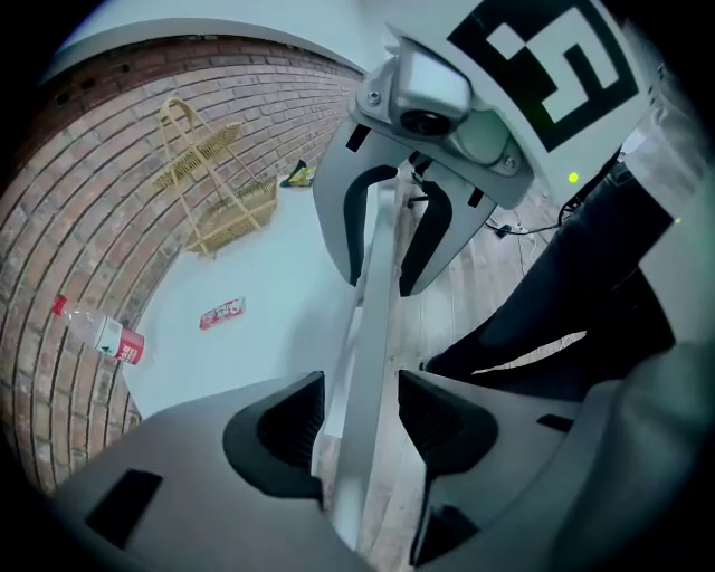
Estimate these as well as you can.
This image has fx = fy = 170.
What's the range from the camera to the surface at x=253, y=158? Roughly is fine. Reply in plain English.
Close to 55 centimeters.
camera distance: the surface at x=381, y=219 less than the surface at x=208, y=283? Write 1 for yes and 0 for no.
1
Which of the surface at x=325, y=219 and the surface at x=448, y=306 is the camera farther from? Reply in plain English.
The surface at x=448, y=306 is further away.
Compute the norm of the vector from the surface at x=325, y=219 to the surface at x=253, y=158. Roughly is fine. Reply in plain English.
That's roughly 81 centimeters.
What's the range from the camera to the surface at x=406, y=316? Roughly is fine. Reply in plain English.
94 centimeters from the camera.
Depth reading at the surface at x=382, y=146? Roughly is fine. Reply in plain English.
The depth is 9 centimeters.
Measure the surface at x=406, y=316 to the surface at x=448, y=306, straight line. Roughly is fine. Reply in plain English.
The distance is about 27 centimeters.
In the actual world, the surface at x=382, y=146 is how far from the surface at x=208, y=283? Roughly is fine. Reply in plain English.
~37 centimeters
